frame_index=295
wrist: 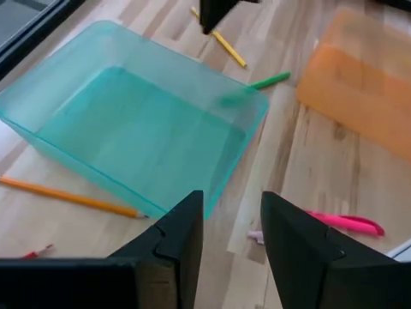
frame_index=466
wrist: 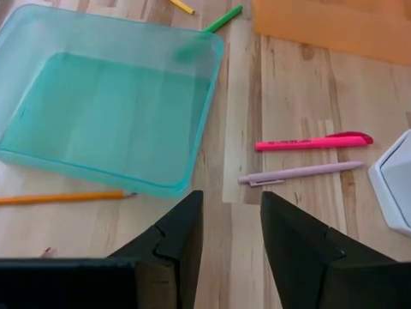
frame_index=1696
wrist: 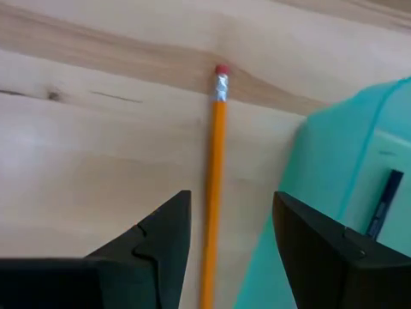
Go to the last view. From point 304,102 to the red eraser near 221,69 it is 0.052 m.
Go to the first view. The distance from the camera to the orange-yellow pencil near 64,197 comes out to 0.311 m.
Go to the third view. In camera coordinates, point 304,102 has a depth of 0.162 m.
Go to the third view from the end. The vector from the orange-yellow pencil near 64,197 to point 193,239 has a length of 0.282 m.
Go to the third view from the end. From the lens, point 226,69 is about 0.440 m away.
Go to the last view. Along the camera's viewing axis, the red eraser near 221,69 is 0.152 m out.
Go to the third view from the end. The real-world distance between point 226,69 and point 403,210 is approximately 0.317 m.
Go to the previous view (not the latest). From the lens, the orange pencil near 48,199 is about 0.303 m away.
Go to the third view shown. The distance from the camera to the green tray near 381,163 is 0.174 m.
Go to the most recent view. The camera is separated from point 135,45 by 0.147 m.
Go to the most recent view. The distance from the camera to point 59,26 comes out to 0.141 m.
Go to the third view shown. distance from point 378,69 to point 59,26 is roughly 0.181 m
